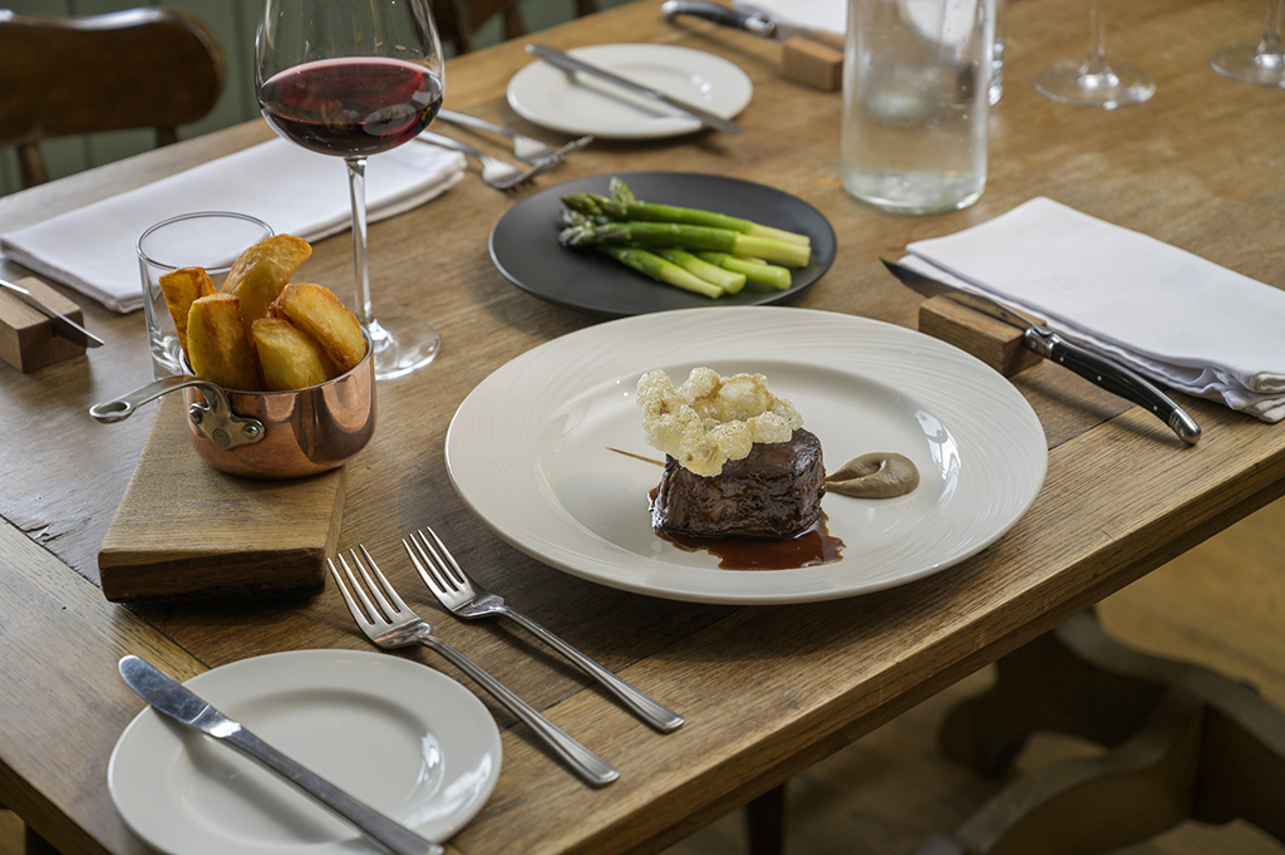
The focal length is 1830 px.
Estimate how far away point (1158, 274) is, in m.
1.104
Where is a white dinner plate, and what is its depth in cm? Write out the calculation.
Position in the image: (806, 363)
Edges: (446, 450), (1042, 445)
Apparent span = sqrt((1042 - 446)^2 + (450 - 445)^2) = 596 px
Real span: about 30.5 cm
Distance = focal length * real span / apparent span = 1830 * 30.5 / 596 = 93.6 cm
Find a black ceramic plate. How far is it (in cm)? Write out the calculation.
Position in the image: (623, 283)
Edges: (491, 258), (833, 229)
Apparent span = sqrt((833 - 491)^2 + (258 - 229)^2) = 343 px
Real span: about 21.6 cm
Distance = focal length * real span / apparent span = 1830 * 21.6 / 343 = 115.2 cm
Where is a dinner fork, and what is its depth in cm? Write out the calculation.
Position in the image: (422, 633)
Edges: (326, 564), (614, 780)
Apparent span = sqrt((614 - 326)^2 + (780 - 564)^2) = 360 px
Real span: about 16.4 cm
Distance = focal length * real span / apparent span = 1830 * 16.4 / 360 = 83.4 cm
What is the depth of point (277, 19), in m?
0.946
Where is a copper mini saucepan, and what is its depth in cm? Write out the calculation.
Position in the image: (270, 423)
Edges: (90, 413), (373, 423)
Apparent span = sqrt((373 - 90)^2 + (423 - 413)^2) = 283 px
Real span: about 13.8 cm
Distance = focal length * real span / apparent span = 1830 * 13.8 / 283 = 89.2 cm
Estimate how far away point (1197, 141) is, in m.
1.320
